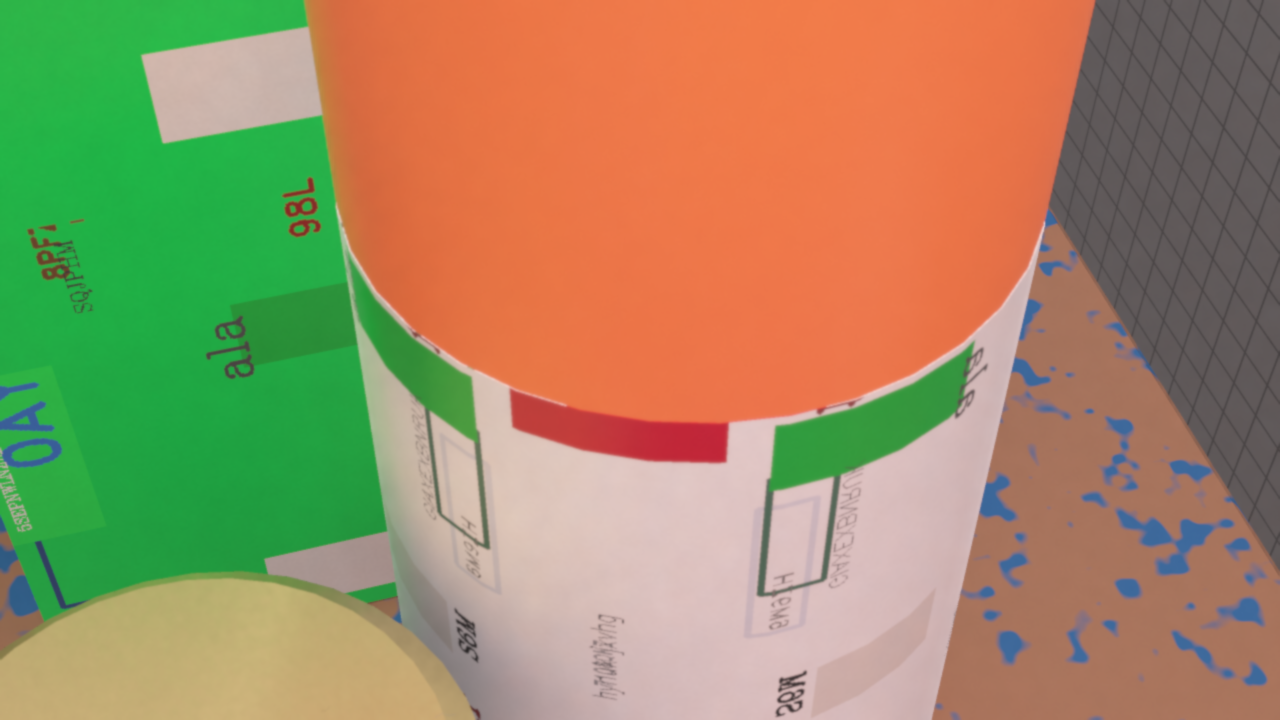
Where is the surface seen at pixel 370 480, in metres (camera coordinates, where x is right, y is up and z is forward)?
(-0.050, -0.022, 0.343)

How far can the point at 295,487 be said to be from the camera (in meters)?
0.34

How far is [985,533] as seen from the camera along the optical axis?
1.257 feet

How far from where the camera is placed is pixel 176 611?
237mm

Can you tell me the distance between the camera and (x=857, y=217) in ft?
0.59

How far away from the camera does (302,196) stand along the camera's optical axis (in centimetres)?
28.9

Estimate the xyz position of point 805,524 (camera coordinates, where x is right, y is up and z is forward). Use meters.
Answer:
(0.019, -0.019, 0.216)

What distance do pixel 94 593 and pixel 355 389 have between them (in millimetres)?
67

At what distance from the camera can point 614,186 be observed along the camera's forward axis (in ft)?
0.57

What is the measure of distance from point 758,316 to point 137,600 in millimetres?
98

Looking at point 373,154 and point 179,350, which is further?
point 179,350

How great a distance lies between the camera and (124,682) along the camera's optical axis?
0.23 m

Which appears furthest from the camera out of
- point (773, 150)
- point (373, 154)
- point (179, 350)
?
point (179, 350)

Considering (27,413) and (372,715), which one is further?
(27,413)

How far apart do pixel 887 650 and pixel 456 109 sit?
109 millimetres

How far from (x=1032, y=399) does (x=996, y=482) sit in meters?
0.03

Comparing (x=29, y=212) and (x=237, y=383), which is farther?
(x=237, y=383)

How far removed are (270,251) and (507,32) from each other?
0.14 m

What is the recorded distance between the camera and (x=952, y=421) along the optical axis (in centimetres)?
21.9

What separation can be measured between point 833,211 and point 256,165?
0.426 ft

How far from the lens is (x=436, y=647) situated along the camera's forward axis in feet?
0.86

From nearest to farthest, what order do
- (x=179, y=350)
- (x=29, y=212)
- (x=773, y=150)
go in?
(x=773, y=150), (x=29, y=212), (x=179, y=350)

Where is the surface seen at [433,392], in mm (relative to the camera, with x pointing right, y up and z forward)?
(-24, -4, 214)
